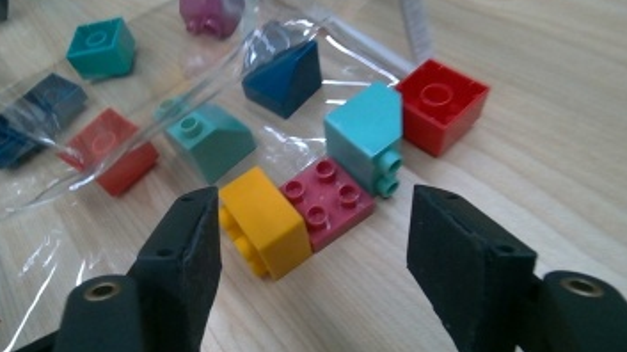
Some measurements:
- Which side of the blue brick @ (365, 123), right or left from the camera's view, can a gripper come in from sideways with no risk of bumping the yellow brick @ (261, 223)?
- Right.
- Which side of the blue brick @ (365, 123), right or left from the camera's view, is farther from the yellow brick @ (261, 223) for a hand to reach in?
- Right.
